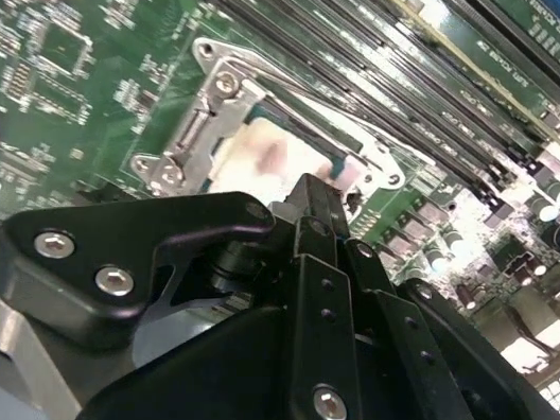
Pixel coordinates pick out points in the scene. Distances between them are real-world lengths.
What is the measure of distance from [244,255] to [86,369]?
49 mm

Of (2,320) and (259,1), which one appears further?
(259,1)

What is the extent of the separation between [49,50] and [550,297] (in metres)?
0.25

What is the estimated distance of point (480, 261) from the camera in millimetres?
208

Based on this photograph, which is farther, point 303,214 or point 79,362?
point 303,214

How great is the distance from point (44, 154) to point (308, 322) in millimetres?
156

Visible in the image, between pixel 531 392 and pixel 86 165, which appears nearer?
pixel 531 392

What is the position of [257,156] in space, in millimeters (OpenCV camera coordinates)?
(-9, -22, 174)

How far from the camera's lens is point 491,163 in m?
0.18

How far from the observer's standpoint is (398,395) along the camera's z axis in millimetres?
78

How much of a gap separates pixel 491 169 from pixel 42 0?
188 millimetres

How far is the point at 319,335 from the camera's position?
0.07 m

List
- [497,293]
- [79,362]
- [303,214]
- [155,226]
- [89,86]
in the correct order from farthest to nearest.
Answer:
[497,293], [89,86], [303,214], [155,226], [79,362]

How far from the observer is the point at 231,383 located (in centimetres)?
6.6

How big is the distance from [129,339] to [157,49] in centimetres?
12.4

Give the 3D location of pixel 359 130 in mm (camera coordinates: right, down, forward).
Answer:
(33, -33, 174)

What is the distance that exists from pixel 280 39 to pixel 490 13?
0.07m

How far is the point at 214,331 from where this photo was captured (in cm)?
7.6

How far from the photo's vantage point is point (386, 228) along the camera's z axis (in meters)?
0.20

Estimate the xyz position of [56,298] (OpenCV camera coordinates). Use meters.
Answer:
(-0.034, 0.014, 0.065)

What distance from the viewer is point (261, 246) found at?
0.11 m

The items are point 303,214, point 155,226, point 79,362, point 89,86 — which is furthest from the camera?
point 89,86

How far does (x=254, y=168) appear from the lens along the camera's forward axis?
17.6 cm
